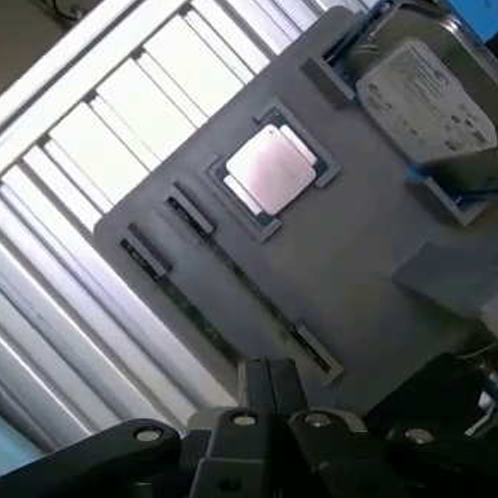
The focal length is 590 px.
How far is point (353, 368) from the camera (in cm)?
35.5
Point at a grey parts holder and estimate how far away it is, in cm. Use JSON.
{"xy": [374, 264], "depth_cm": 35.6}
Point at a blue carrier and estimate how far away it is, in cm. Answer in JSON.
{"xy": [464, 113], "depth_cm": 25.0}
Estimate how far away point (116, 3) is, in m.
0.362
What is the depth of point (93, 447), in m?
0.097
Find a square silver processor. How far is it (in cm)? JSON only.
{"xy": [269, 168], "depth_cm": 34.2}
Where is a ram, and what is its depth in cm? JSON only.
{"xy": [248, 279], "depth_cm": 35.5}
